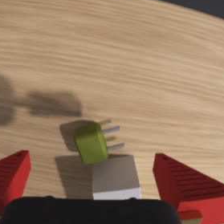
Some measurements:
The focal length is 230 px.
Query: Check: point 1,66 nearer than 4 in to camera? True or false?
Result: False
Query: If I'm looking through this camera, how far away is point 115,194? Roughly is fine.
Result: 8 in
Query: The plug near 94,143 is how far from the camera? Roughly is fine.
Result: 8 in
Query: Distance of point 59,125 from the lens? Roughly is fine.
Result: 9 in
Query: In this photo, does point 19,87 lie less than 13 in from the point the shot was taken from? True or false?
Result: True
